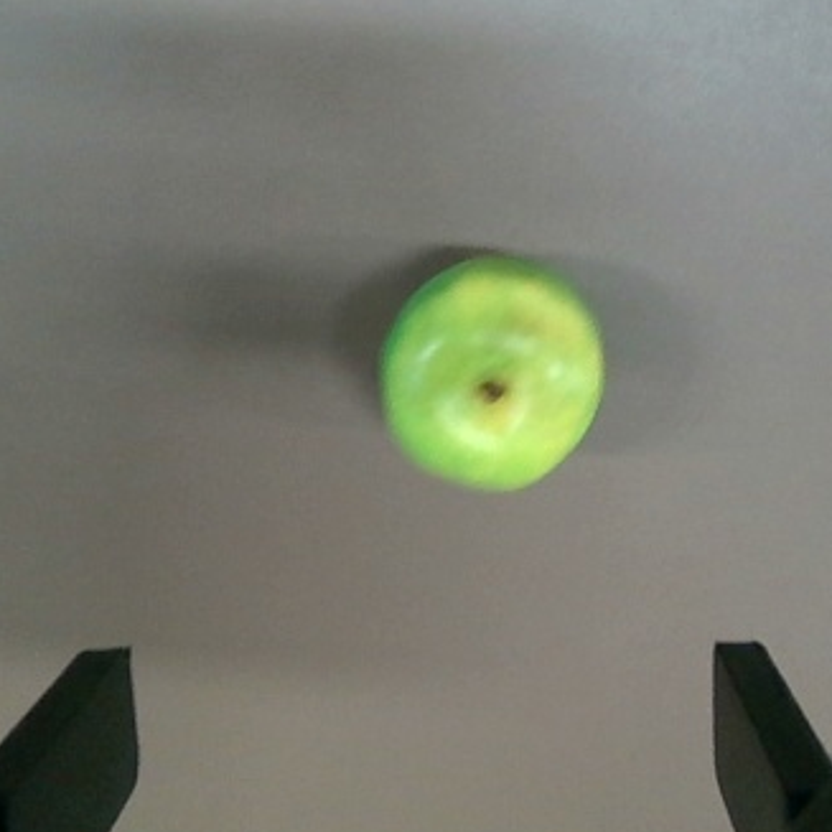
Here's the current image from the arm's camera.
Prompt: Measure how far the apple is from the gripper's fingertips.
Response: 0.172 meters

